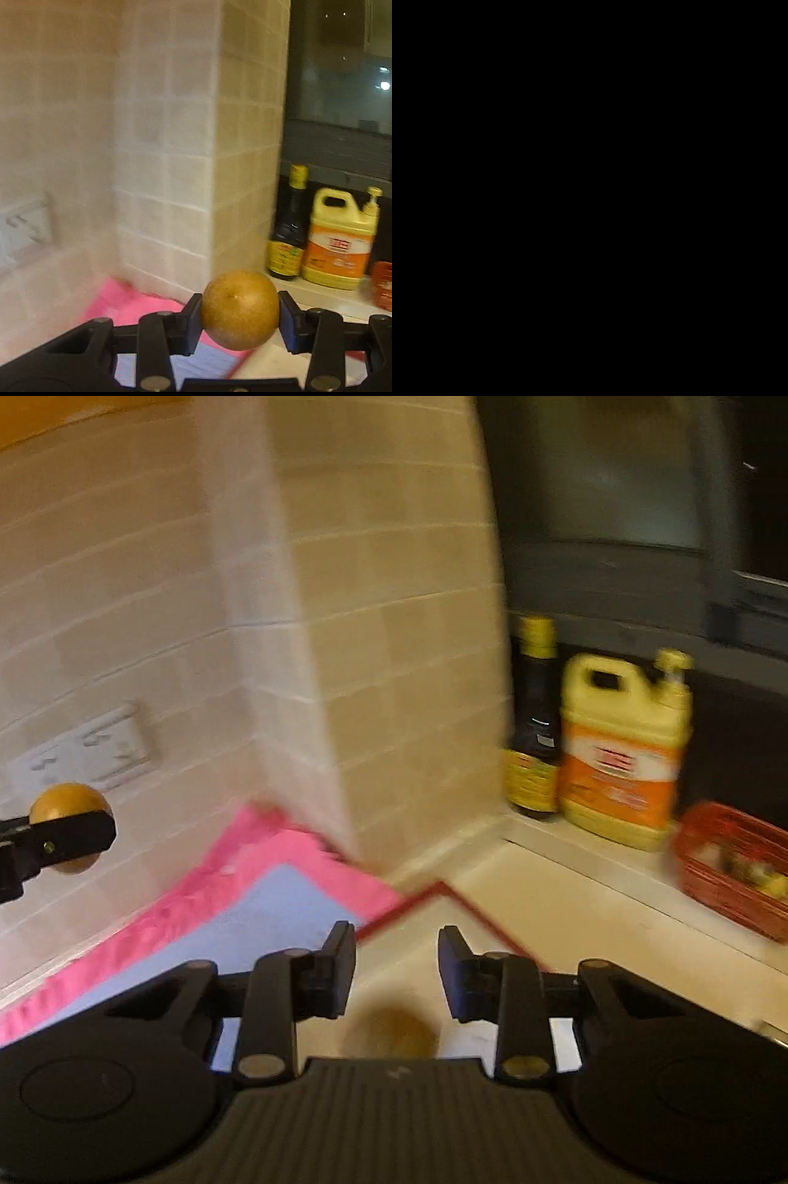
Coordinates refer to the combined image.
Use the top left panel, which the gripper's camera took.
Operator: open gripper how much for the brown pear at [239, 309]?
Robot: 1.5 inches
Operator: Estimate the distance from the camera to the brown pear at [239, 309].
Robot: 4.9 inches
